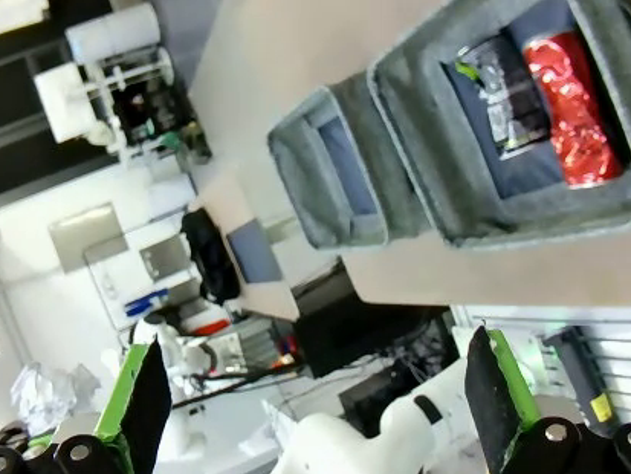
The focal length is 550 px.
What is the depth value of the point at (127, 240)? -> 6.49 m
In this image, is the point at (156, 120) over 11 m away from the camera? -> no
Range to the point at (231, 38)? -> 3.69 m
How far is the point at (0, 265) from where the picture was taken? -> 5.96 m
Need depth of the point at (266, 292) from the camera. -> 2.17 m
